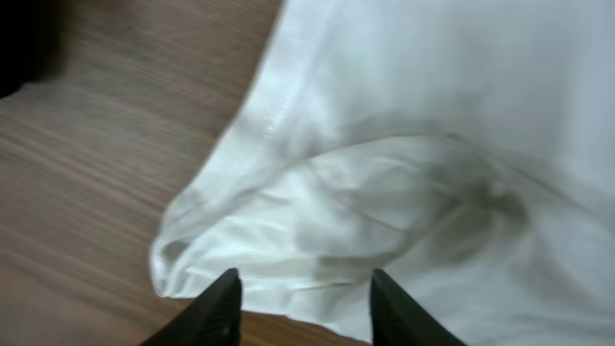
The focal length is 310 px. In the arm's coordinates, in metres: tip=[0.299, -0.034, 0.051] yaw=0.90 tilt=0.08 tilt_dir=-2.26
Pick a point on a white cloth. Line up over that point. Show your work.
White cloth: at (410, 160)
Where the gripper would land: (316, 188)
Offset right in the image: about 0.041 m
Offset up in the image: about 0.017 m
Image right, in the arm's axes = (cos(yaw), sin(yaw)) = (cos(0.90), sin(0.90)) = (0.622, 0.783)
Image up, in the arm's axes = (-sin(yaw), cos(yaw)) = (-0.783, 0.622)
Move = offset right * image right + offset up * image up = 0.041 * (0.622, 0.783) + 0.017 * (-0.783, 0.622) = (0.012, 0.043) m
Goal = tip + move = (0.299, -0.034) + (0.012, 0.043) = (0.311, 0.009) m
Distance to move = sqrt(0.012^2 + 0.043^2) = 0.045 m
Lined up to begin with (within 0.02 m)? 0.045 >= 0.02, so no
